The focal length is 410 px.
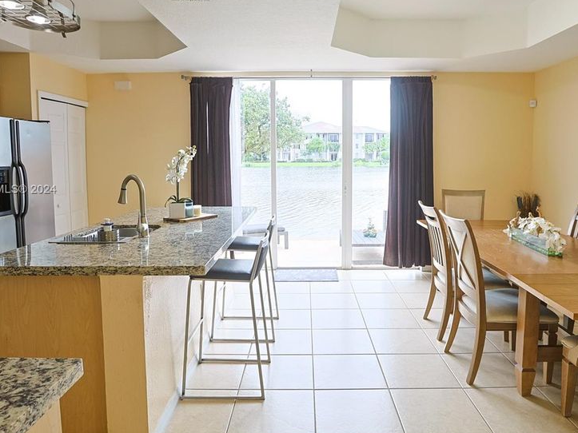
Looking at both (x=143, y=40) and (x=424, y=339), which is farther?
(x=143, y=40)

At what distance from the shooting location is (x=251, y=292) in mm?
2499

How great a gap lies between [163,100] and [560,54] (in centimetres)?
426

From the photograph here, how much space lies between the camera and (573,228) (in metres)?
3.22

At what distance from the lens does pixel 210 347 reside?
313cm

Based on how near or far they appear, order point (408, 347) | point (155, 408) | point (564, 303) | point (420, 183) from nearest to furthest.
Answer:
point (564, 303), point (155, 408), point (408, 347), point (420, 183)

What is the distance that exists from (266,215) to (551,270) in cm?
337

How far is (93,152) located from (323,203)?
281 cm

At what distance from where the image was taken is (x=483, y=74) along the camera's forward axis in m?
4.57

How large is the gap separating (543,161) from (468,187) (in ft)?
2.79

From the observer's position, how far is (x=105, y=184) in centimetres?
500

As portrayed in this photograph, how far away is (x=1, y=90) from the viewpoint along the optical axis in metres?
3.93

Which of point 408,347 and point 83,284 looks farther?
point 408,347

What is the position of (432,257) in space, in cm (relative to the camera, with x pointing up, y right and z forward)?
(-35, 124, 344)

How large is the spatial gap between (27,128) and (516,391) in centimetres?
421

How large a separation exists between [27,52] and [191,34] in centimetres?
173

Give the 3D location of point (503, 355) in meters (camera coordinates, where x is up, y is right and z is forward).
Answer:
(-0.98, 1.53, 2.87)

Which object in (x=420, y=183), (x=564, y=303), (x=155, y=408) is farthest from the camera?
(x=420, y=183)

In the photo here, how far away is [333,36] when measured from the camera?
3580 millimetres

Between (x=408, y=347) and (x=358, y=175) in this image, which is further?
(x=358, y=175)

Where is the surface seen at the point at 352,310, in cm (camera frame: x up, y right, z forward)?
(-85, 60, 377)

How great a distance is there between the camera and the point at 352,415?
2283 millimetres

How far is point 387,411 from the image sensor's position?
2.30 m
